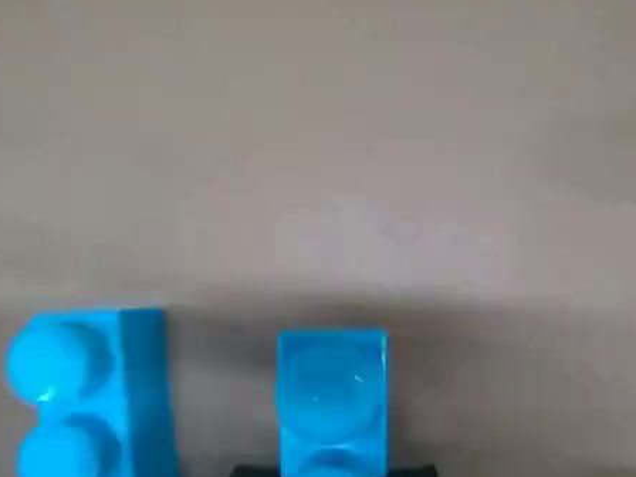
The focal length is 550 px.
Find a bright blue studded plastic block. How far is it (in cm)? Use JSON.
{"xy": [97, 463], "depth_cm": 17.3}
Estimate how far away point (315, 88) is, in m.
0.216
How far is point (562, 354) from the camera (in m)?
0.216
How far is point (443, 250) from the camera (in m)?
0.217
